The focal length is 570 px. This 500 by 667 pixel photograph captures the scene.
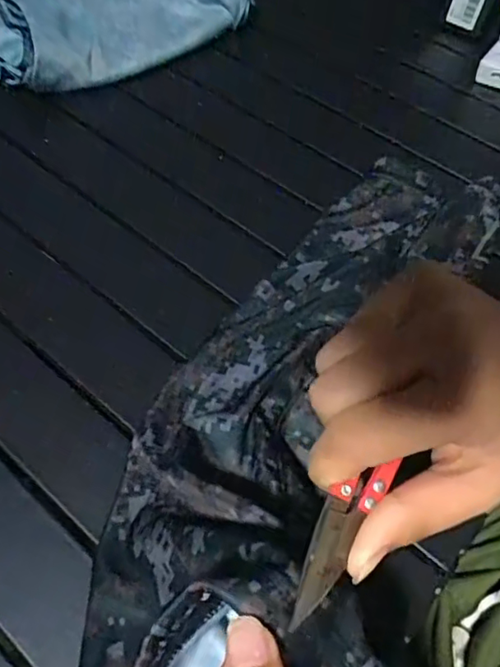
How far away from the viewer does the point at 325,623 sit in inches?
7.07

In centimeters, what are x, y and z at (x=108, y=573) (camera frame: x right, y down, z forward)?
(-7.1, 12.1, 28.3)

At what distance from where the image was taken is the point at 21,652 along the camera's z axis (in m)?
0.271

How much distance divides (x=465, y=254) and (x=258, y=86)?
0.858 ft

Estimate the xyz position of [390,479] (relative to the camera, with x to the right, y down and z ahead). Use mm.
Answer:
(48, 50, 196)

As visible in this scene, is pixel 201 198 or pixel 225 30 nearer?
pixel 201 198

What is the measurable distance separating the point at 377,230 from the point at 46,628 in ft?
1.105

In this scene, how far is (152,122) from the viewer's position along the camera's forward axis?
1.670ft

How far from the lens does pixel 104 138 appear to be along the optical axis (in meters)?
0.486

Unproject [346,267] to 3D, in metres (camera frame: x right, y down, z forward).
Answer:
(0.066, -0.045, 0.395)

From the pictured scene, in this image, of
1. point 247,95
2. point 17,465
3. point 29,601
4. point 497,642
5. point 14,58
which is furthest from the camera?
point 247,95

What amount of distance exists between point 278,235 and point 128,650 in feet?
0.982

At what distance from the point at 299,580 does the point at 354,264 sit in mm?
257

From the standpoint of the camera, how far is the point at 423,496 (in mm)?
189

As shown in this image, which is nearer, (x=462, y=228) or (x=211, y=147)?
(x=462, y=228)

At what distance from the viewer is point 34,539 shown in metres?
0.301

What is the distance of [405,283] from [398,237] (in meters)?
0.228

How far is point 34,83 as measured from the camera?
0.487 meters

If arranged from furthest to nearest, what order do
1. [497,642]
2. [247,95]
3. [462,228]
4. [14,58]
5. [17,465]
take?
1. [247,95]
2. [14,58]
3. [462,228]
4. [497,642]
5. [17,465]

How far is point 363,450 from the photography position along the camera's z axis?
0.600ft

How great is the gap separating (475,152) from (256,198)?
21.6cm

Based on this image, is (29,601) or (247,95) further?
(247,95)

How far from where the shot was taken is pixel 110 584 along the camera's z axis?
27.8 centimetres
